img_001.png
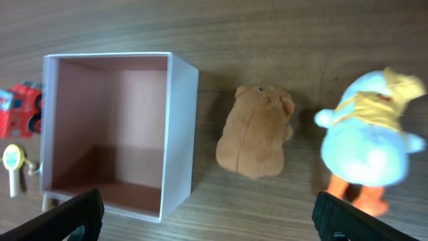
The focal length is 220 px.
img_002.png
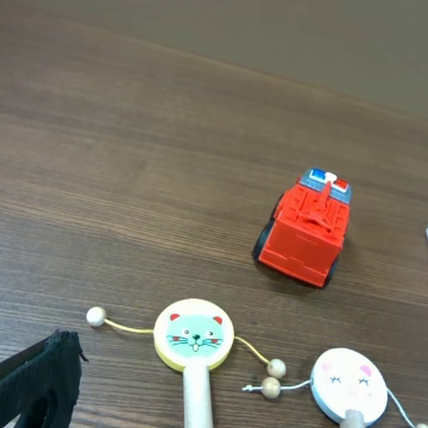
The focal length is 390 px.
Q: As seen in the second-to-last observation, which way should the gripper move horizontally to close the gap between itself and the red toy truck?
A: Left
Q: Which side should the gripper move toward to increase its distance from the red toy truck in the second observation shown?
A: Left
